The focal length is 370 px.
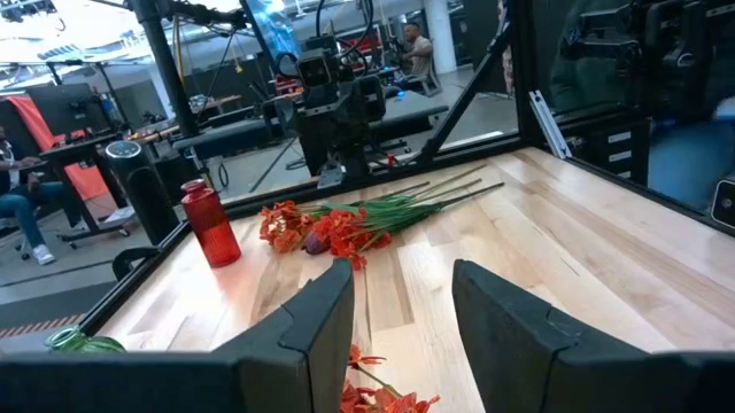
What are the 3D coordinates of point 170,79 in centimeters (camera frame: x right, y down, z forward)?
(-56.7, -37.0, 104.6)

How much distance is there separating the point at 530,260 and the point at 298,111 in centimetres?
40.1

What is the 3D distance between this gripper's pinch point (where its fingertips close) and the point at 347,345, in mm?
28

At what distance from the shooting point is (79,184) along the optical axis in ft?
13.380

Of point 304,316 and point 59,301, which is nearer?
point 304,316

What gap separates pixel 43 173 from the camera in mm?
3687

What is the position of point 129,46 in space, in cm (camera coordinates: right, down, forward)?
(-309.9, -210.0, 472.1)

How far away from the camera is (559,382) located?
5.6 cm

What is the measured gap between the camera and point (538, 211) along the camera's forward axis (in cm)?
49.5

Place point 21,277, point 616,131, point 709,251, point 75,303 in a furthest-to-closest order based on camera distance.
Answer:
point 21,277, point 75,303, point 616,131, point 709,251

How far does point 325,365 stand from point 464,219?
476 millimetres

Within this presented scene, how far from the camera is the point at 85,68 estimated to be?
461.0 cm

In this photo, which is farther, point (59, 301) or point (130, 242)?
point (130, 242)

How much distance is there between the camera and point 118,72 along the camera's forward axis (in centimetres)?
474.8

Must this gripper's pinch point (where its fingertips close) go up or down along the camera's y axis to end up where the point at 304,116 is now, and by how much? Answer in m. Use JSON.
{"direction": "up", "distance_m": 0.165}

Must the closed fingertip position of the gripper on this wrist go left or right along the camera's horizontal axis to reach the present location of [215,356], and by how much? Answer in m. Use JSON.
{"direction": "left", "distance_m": 0.025}

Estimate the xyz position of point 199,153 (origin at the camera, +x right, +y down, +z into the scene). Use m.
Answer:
(-0.498, -0.165, 1.077)

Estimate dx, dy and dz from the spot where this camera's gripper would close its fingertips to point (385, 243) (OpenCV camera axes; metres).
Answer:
(0.010, 0.027, 0.403)

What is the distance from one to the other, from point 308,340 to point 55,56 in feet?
20.115

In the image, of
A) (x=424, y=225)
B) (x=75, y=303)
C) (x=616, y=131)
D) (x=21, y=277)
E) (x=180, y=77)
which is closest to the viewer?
(x=424, y=225)

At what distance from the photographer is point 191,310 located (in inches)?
18.76

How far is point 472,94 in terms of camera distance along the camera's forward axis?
2.331 feet

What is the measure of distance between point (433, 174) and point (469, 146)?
127mm

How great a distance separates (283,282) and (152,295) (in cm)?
21.6

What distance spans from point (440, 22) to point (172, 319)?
542.0cm

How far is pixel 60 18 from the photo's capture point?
14.394ft

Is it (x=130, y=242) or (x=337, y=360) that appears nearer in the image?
(x=337, y=360)
